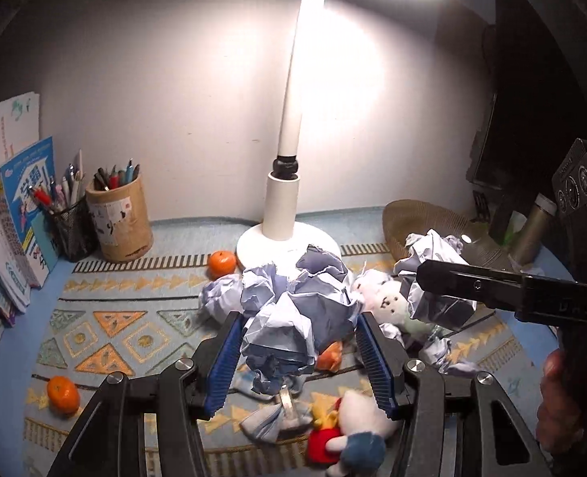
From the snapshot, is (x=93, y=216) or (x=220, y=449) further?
(x=93, y=216)

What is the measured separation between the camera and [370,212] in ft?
1.664

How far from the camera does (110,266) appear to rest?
0.314 m

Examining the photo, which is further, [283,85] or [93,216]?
[283,85]

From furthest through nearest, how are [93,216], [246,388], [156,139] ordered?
[156,139]
[93,216]
[246,388]

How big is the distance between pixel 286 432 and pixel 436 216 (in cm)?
49.0

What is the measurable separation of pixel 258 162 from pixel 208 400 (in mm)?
381

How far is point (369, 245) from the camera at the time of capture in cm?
44.4

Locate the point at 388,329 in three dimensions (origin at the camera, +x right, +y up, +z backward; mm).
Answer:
(95, -90, -223)

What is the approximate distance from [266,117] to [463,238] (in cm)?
45.6

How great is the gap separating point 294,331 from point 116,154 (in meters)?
0.412

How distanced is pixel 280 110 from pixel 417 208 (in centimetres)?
33.1

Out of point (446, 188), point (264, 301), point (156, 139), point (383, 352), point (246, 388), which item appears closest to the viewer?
point (383, 352)

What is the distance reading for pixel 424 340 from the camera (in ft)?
0.751

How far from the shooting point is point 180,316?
26.9 cm

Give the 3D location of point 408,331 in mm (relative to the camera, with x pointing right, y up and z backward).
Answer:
(125, -99, -235)

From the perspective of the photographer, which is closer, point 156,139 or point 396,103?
point 156,139

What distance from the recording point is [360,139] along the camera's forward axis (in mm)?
413

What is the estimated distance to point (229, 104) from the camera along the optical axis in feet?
1.090

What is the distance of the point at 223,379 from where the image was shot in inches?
3.16

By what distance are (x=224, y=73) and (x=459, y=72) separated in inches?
18.53

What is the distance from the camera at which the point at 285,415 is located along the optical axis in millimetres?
177

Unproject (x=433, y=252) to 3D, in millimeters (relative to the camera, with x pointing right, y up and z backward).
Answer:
(88, -8, -138)
